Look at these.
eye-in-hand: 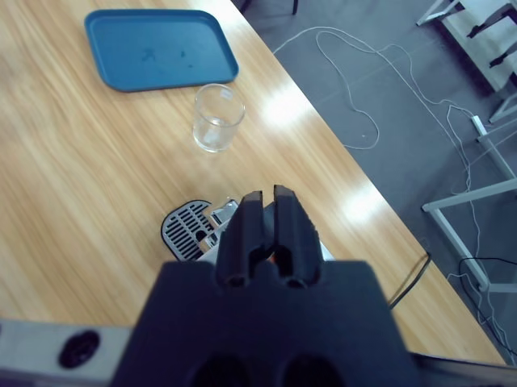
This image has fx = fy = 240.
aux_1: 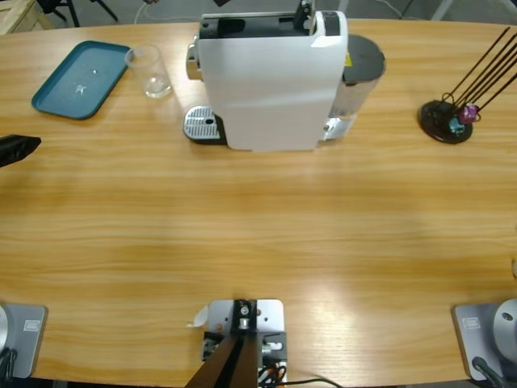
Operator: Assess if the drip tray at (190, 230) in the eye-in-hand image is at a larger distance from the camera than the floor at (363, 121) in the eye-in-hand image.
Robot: No.
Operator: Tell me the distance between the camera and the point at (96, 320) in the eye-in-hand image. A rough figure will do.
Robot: 288 millimetres.
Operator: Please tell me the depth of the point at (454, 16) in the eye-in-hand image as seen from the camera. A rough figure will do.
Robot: 2613 millimetres.
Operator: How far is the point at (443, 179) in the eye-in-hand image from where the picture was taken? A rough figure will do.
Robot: 1840 millimetres.
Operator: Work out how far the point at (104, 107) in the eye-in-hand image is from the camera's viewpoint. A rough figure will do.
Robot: 365 millimetres.
